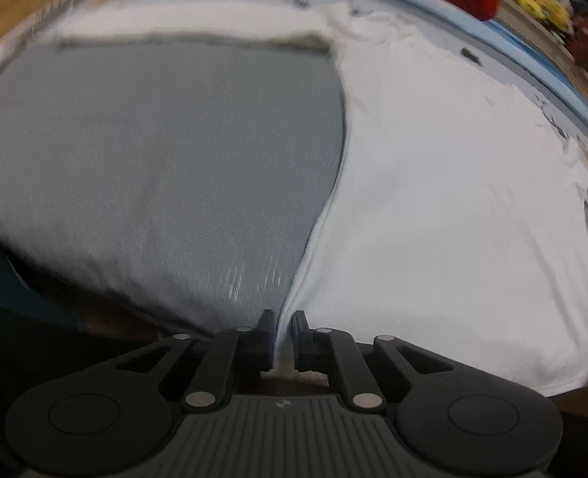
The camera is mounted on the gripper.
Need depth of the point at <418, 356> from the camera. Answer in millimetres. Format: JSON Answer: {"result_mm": 83}
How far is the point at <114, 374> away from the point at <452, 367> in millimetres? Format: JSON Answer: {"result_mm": 98}
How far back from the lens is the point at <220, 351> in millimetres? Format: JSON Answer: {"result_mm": 85}
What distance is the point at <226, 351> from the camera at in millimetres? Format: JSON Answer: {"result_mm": 85}
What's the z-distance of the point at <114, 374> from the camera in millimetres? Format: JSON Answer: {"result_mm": 60}
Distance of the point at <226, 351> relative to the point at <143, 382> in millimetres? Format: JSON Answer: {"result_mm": 30}
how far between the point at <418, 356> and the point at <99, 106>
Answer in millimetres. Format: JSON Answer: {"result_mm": 379}
